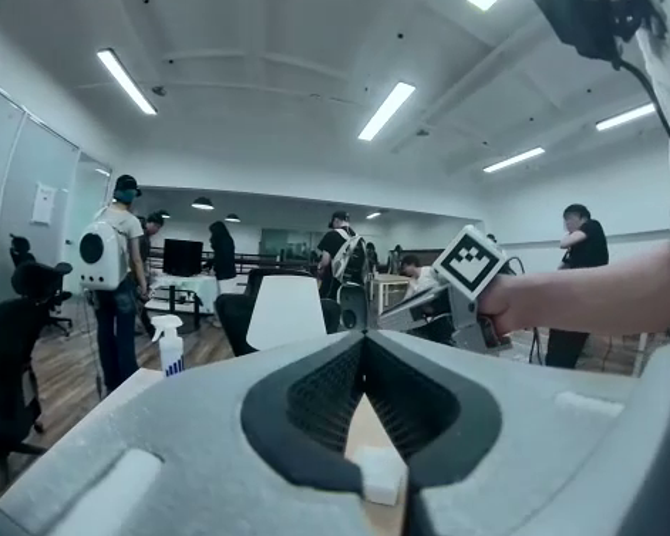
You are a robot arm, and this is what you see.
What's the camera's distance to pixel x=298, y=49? 1.919 meters
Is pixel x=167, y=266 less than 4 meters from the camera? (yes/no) Yes
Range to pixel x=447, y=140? 3.344 meters
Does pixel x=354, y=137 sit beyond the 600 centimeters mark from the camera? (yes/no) No
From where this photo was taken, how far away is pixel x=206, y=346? 2.528 meters
